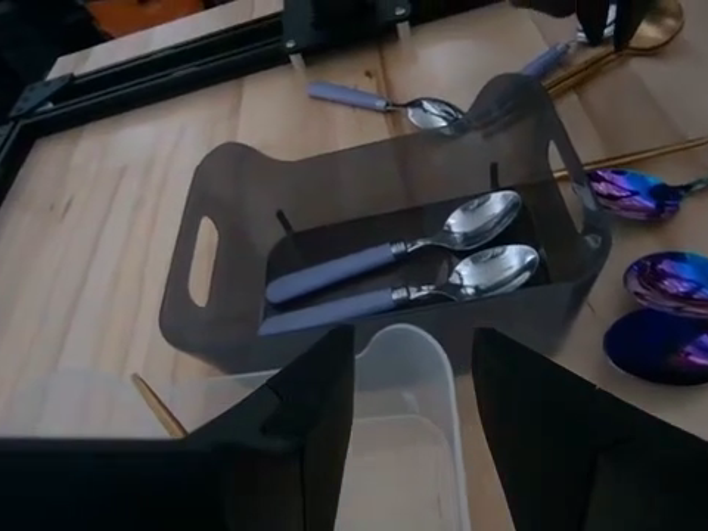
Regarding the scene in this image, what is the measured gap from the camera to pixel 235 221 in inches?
11.78

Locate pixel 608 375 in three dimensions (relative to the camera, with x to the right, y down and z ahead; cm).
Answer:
(12.3, 5.3, 22.3)

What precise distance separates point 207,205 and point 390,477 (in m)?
0.17

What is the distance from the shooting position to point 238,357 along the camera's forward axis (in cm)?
21.0

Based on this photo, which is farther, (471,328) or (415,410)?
(415,410)

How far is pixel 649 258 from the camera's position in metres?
0.23

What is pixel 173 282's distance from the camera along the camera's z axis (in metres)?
0.23

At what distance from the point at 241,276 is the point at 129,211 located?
0.579ft

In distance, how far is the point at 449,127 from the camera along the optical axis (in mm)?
280

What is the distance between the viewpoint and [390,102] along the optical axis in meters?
0.39

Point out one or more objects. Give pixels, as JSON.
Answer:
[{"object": "clear tub", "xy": [398, 429]}]

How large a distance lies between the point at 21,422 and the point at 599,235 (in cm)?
34.8

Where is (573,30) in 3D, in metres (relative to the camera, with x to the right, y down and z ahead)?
(0.182, -0.196, 0.387)

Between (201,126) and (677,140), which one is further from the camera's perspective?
(201,126)

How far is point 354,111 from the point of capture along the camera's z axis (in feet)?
1.33

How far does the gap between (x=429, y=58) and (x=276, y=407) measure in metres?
0.41

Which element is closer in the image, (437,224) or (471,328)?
(471,328)

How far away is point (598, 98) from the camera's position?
334 mm
